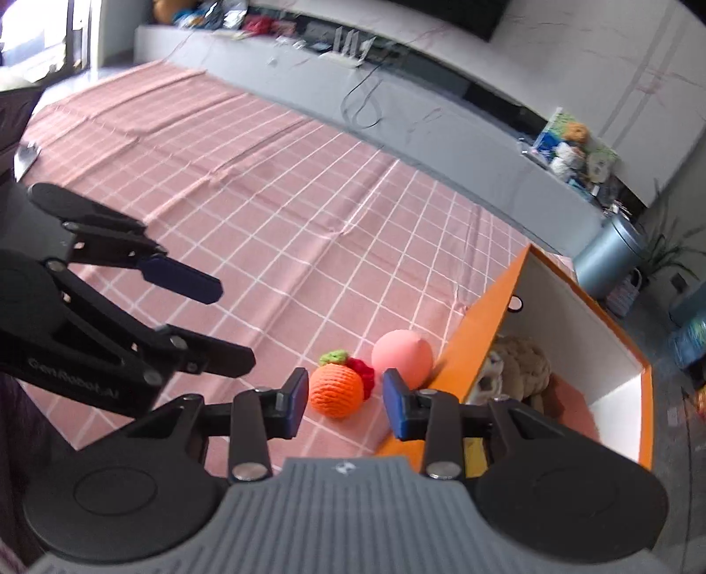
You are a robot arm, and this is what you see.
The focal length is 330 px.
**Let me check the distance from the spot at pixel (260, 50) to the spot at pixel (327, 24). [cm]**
39.9 centimeters

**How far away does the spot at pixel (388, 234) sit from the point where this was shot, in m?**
0.407 meters

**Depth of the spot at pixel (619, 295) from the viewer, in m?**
1.232 meters

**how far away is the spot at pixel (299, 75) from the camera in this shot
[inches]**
55.0 inches

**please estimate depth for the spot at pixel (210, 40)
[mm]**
1391 millimeters

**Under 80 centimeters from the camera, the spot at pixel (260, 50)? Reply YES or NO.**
NO

